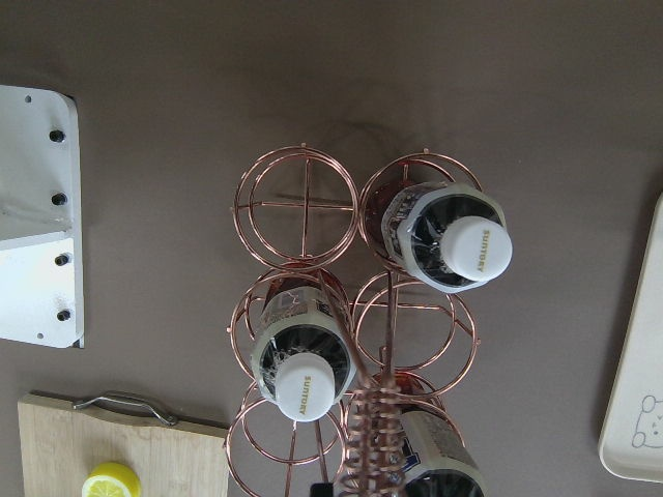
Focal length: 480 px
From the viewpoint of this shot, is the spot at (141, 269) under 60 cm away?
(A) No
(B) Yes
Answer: B
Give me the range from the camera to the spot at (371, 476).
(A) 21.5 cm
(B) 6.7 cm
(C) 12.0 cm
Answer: A
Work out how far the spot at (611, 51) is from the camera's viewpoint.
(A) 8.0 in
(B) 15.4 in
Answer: B
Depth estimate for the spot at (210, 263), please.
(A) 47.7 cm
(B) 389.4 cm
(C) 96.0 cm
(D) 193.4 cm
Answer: A
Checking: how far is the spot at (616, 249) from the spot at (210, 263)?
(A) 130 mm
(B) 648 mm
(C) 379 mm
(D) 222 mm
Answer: C
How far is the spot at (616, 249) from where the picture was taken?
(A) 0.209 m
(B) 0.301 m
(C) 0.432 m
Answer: C
